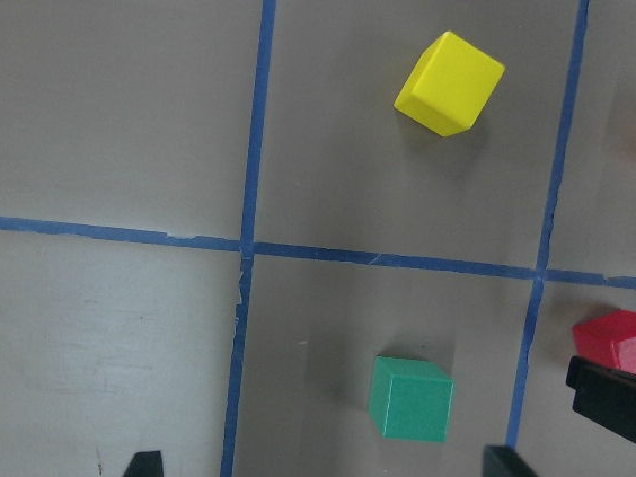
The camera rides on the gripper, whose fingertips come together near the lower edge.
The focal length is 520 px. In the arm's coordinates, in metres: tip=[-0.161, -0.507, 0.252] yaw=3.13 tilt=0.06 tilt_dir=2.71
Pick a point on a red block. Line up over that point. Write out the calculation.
Red block: pixel (604, 338)
Going straight down, the gripper lands at: (275, 301)
Error right in the picture ≈ 0.254 m
Error up in the picture ≈ -0.028 m
Picture right, in the arm's axes = (cos(yaw), sin(yaw)) = (cos(3.13), sin(3.13)) = (-1.000, 0.012)
Picture up, in the arm's axes = (-sin(yaw), cos(yaw)) = (-0.012, -1.000)
Move = error right × picture right + error up × picture up = 0.254 × (-1.000, 0.012) + (-0.028) × (-0.012, -1.000) = (-0.254, 0.031) m
New position = tip + move = (-0.161, -0.507) + (-0.254, 0.031) = (-0.415, -0.476) m
Distance to move = √((-0.254)² + 0.031²) = 0.256 m
Already lined up (within 0.02 m)? 0.256 ≥ 0.02, so no
